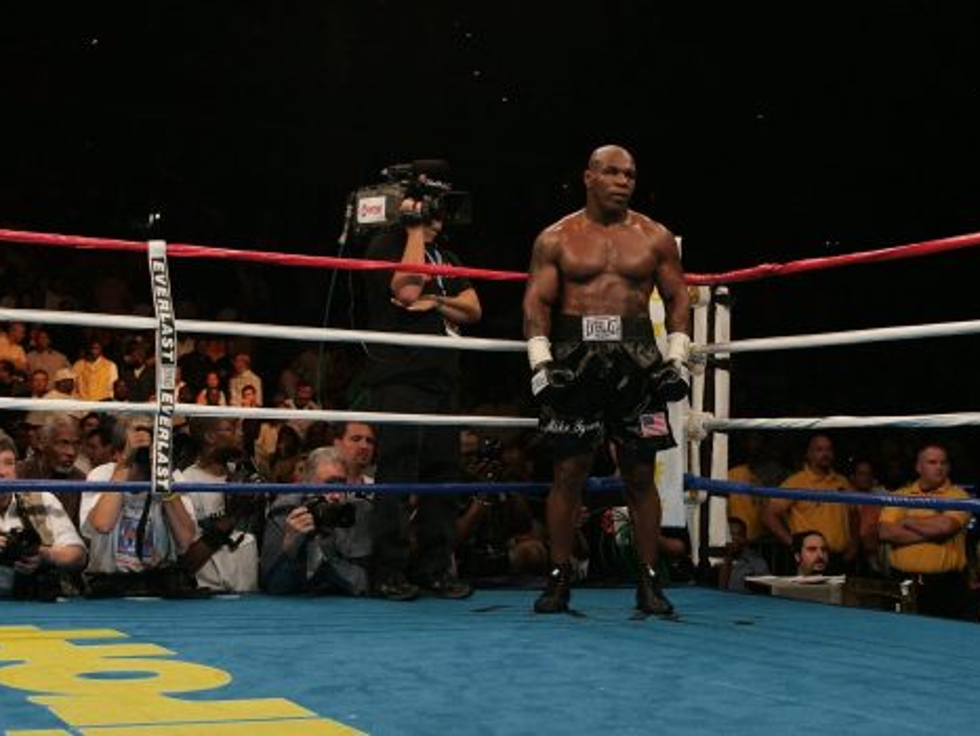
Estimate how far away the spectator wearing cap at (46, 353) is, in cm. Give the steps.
Edges: (32, 328), (62, 369)
Physical span ~ 28.0 cm
Span in the image = sqrt((62 - 32)**2 + (369 - 328)**2) = 51 px
Focal length ~ 1460 px
Distance = focal length * physical span / span in the image = 1460 * 28.0 / 51 = 801.6 cm
